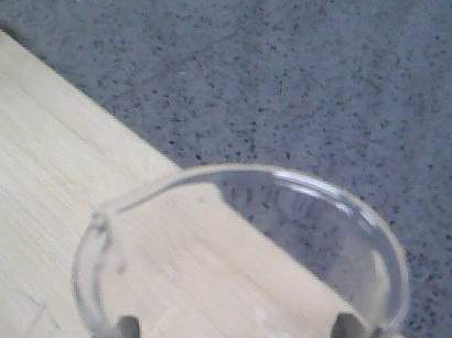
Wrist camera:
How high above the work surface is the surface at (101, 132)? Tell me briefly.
Its height is 1.8 cm.

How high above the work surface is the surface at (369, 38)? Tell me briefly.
It's 0.0 cm up.

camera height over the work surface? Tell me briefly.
It's 15.8 cm up.

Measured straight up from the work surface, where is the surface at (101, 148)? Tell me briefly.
Its height is 1.8 cm.

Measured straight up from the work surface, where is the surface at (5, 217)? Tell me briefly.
Its height is 1.7 cm.

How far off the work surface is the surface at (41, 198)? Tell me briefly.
Its height is 1.7 cm.

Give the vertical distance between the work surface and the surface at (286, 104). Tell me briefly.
Its height is 0.0 cm.

